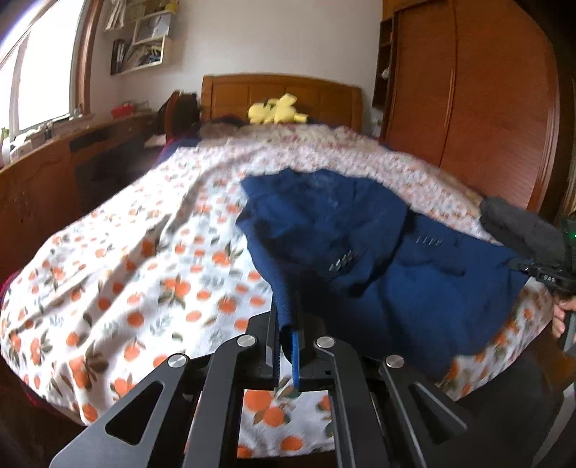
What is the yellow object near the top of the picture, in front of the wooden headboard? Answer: It looks like a yellow stuffed toy.
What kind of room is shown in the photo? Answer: It is a bedroom.
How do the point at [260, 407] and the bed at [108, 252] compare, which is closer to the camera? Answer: the point at [260, 407]
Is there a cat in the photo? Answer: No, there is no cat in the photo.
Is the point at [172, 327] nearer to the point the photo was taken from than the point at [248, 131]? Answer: yes
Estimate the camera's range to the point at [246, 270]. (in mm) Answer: 327 mm
